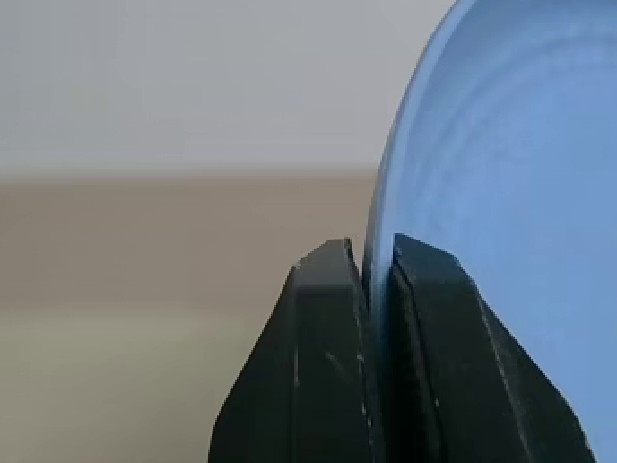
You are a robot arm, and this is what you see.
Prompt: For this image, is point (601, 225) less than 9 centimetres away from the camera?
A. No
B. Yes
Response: A. No

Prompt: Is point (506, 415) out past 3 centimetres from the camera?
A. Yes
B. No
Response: A. Yes

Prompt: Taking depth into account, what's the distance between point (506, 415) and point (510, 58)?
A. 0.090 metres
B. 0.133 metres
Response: A. 0.090 metres

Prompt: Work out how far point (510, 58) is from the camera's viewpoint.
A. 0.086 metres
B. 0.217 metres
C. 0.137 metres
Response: C. 0.137 metres

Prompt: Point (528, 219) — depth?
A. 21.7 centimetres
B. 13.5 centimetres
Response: B. 13.5 centimetres

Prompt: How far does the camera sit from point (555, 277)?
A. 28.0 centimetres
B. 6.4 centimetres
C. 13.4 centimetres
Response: C. 13.4 centimetres

